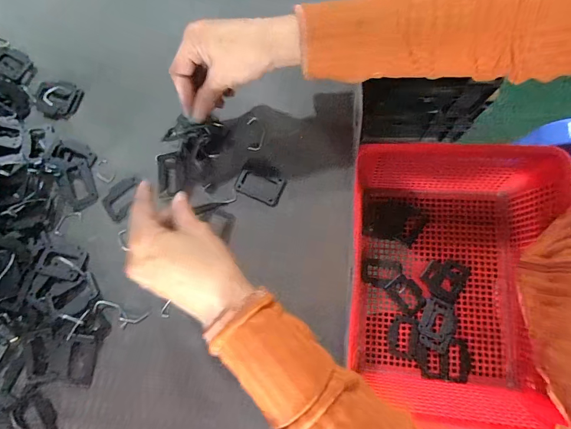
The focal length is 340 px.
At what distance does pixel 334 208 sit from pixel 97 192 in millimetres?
274

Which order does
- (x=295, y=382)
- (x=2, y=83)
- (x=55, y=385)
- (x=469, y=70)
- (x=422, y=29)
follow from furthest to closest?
(x=2, y=83) → (x=55, y=385) → (x=469, y=70) → (x=422, y=29) → (x=295, y=382)

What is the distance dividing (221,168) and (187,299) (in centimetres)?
17.8

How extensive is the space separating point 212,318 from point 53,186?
0.292 m

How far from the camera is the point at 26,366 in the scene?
1.170 feet

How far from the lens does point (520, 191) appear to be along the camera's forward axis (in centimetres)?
43.2

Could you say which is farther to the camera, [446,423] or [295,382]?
[446,423]

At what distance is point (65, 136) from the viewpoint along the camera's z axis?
405 mm

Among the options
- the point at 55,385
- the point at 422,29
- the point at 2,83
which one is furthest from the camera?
the point at 2,83

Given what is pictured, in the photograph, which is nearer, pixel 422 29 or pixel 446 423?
pixel 422 29

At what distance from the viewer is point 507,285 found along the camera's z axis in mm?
446

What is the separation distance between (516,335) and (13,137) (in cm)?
67.2

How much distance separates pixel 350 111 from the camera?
39.2 centimetres

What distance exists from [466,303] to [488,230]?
0.104 metres

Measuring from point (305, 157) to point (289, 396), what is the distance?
23.8 centimetres

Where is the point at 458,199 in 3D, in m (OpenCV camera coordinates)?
(0.246, -0.021, 0.479)

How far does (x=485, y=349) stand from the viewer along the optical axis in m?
0.434

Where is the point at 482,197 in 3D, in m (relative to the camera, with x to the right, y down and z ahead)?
(0.277, -0.024, 0.476)

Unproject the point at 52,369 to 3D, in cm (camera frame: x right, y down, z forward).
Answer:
(-24.7, 16.3, 35.1)

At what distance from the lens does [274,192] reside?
1.211 feet

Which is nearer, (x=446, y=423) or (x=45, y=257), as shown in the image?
(x=446, y=423)

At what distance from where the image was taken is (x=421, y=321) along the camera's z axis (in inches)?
17.63

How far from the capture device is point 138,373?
0.347 metres
